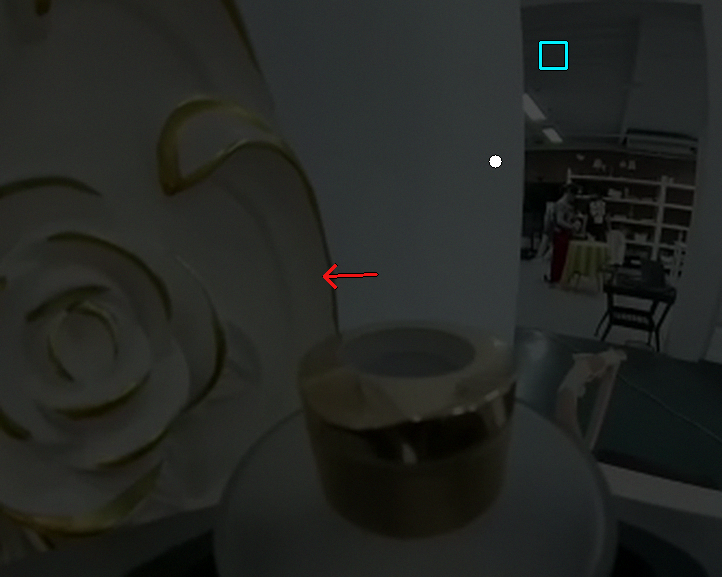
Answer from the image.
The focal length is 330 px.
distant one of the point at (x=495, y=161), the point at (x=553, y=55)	point at (x=553, y=55)
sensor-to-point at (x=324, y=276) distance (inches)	5
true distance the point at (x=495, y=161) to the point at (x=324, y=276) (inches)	16
